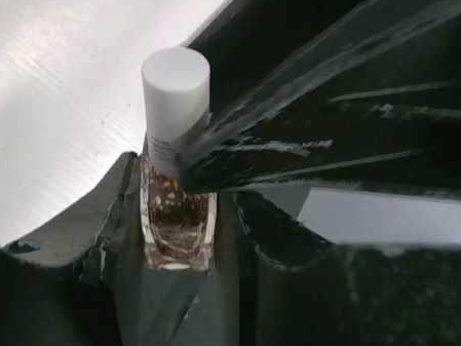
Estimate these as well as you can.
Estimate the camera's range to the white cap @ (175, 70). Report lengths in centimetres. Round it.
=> 10
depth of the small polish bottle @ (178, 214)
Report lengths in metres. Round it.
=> 0.12
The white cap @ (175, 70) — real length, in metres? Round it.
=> 0.02
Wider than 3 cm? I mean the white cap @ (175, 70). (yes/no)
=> No
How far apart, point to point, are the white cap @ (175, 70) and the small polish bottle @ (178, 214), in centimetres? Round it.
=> 4
